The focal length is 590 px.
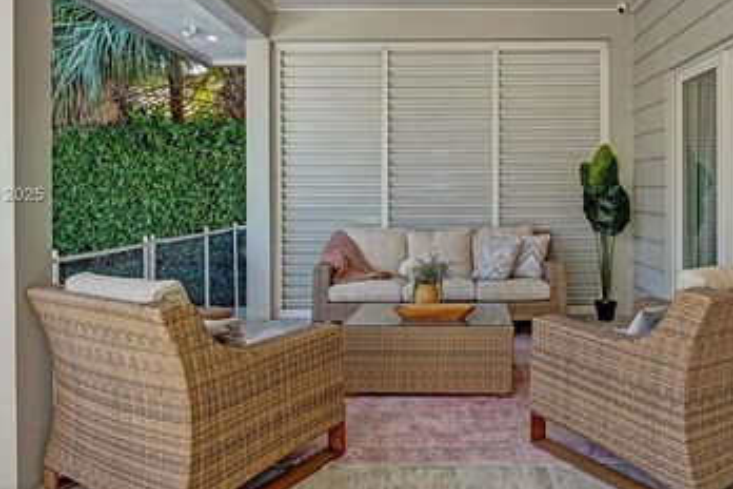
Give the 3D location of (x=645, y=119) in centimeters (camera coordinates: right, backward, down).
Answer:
(254, -499, -113)

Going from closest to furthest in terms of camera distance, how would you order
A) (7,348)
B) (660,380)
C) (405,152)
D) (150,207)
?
1. (660,380)
2. (7,348)
3. (405,152)
4. (150,207)

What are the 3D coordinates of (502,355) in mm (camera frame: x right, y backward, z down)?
(820, -3481, 645)

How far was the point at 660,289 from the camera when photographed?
15.6 feet

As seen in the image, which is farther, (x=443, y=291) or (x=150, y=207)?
(x=150, y=207)

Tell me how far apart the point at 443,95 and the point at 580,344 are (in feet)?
12.1

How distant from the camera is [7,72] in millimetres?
2430

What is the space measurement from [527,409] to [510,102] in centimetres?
325

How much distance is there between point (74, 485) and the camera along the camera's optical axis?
2.68 meters

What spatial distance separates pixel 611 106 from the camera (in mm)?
5335

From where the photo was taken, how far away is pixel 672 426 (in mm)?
2051

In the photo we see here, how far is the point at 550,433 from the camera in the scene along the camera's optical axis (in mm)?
2987

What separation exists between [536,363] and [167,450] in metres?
1.58

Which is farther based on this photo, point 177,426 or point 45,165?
point 45,165

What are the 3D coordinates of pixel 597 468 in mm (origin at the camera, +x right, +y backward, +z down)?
(1000, -2510, 957)

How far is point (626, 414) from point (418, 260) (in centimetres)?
313

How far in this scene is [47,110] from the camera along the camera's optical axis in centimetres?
265

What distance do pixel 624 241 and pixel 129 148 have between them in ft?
17.4

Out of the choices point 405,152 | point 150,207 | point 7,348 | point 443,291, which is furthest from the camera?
point 150,207

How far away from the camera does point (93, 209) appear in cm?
693

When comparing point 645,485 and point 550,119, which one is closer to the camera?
point 645,485

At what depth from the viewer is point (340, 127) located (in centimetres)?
578

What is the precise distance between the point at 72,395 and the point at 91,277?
1.53 feet
